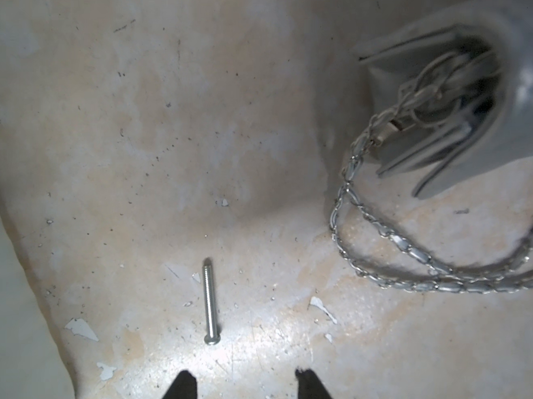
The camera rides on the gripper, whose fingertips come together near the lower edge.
### What's the approach distance from the fingertips to the screw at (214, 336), in millimetres?
54 millimeters

### sideways offset the screw vs gripper
Report lengths in millimetres.
left 11 millimeters

